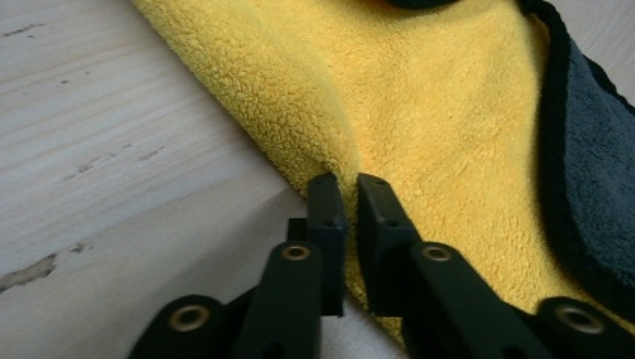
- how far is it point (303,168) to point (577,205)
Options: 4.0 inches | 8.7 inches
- 4.0 inches
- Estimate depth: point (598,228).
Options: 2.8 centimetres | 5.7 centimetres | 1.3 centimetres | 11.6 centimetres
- 11.6 centimetres
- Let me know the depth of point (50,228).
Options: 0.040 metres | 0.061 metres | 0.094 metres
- 0.094 metres
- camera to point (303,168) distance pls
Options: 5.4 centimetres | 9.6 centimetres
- 9.6 centimetres
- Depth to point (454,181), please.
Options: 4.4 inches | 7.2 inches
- 4.4 inches
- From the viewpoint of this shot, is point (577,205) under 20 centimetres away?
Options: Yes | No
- Yes
